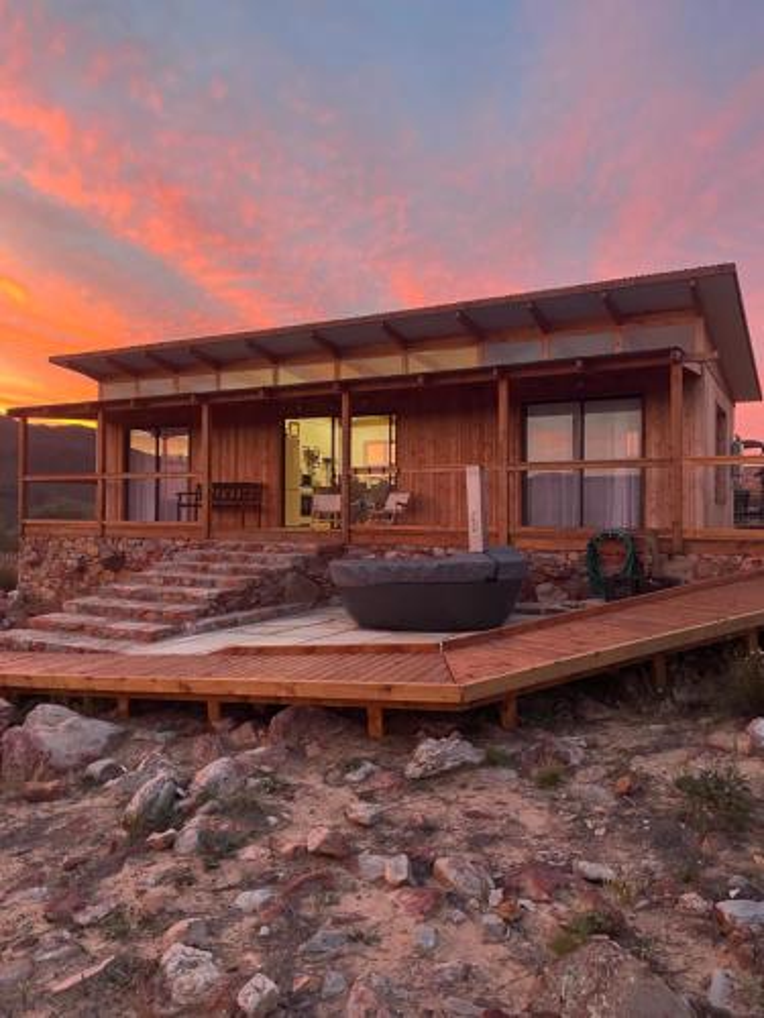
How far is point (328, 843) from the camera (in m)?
3.758
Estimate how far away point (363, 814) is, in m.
4.082
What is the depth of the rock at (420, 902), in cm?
328.5
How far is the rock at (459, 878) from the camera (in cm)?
342.6
